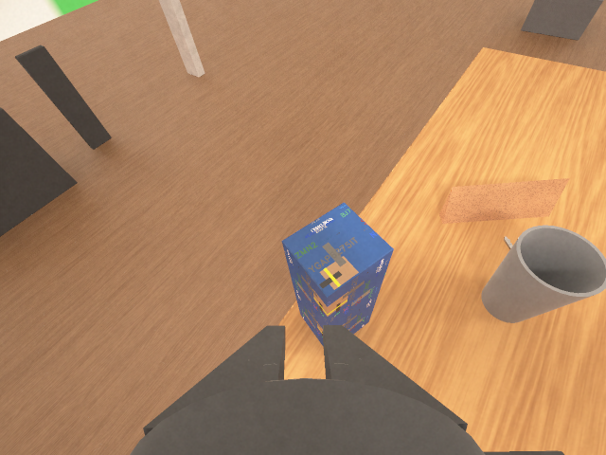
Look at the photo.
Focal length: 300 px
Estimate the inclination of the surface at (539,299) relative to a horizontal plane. Roughly 84 degrees.
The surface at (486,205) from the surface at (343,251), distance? Roughly 274 mm.
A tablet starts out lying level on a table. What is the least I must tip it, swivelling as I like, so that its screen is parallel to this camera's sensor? Roughly 35 degrees.
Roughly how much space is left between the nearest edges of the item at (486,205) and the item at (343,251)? Roughly 166 mm.
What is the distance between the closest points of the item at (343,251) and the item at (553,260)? Roughly 119 mm.
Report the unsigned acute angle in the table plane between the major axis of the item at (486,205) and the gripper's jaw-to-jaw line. Roughly 1 degree.
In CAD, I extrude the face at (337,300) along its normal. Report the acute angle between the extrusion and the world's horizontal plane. Roughly 0 degrees.
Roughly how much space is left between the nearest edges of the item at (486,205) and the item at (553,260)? Roughly 86 mm.
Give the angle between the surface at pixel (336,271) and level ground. Roughly 0 degrees.
